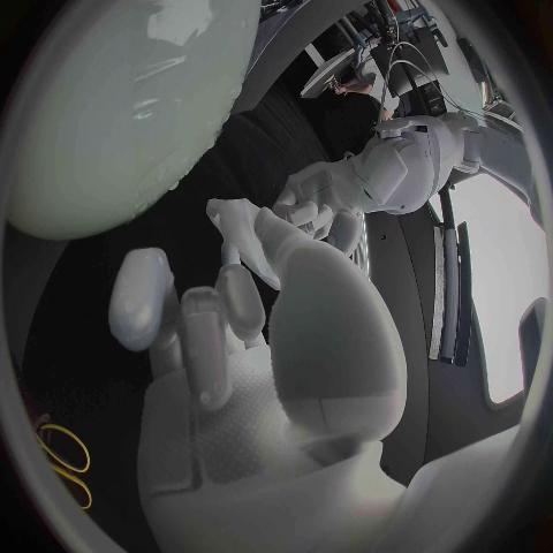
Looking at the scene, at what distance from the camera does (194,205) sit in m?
0.58

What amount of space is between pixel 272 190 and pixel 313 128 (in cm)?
183.2

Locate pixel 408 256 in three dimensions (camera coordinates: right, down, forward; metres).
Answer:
(1.495, -0.173, 1.313)

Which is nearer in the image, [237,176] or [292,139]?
[237,176]

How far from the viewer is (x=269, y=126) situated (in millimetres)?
1126

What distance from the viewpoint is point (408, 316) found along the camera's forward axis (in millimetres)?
1073

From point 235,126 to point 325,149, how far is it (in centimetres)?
198.8

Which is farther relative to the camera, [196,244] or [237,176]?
[237,176]

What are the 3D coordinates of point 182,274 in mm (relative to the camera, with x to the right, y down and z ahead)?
(-328, -4, 515)

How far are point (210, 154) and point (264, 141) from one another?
559 mm

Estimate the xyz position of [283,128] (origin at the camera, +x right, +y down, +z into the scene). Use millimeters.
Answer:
(121, -1201, 1308)

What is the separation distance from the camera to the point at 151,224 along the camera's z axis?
0.45 m

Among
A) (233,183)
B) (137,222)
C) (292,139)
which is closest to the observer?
(137,222)

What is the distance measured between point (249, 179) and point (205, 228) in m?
0.41

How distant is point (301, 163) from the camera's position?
1.40 meters

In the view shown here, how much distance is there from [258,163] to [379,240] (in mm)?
1734

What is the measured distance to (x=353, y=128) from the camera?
1.82 meters

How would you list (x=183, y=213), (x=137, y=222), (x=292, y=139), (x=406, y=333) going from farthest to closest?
1. (x=292, y=139)
2. (x=406, y=333)
3. (x=183, y=213)
4. (x=137, y=222)

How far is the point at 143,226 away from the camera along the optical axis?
16.78 inches

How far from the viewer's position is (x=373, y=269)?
1645 millimetres

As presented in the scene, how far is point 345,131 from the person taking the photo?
1.91 m

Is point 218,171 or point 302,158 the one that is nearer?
point 218,171

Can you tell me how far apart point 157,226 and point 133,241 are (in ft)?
0.33
